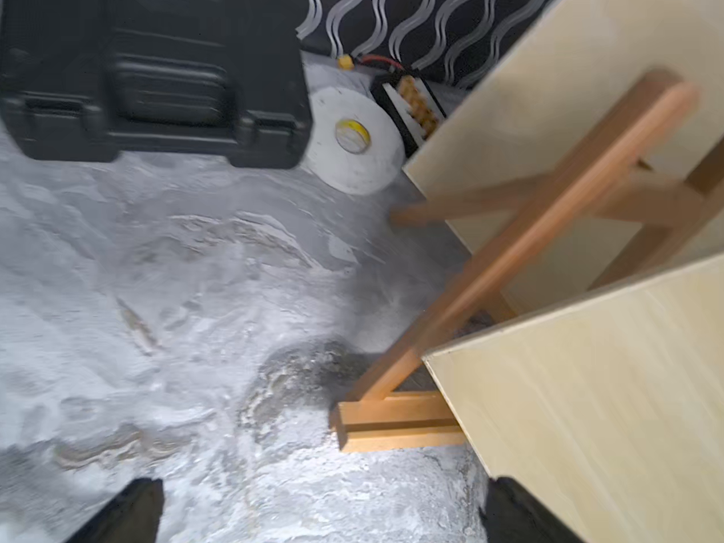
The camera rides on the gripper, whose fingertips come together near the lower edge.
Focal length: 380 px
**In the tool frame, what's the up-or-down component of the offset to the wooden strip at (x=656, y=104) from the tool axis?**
In the wrist view, the vertical jog that puts the tool tip in line with the wooden strip at (x=656, y=104) is 3.2in up.

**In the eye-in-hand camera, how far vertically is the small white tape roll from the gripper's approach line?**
According to the wrist camera, the small white tape roll sits relative to the claw's center line at 1.1in up.

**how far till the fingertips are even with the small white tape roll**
Moving straight along its axis, the tool tip reaches the level of the small white tape roll after 14.5in.

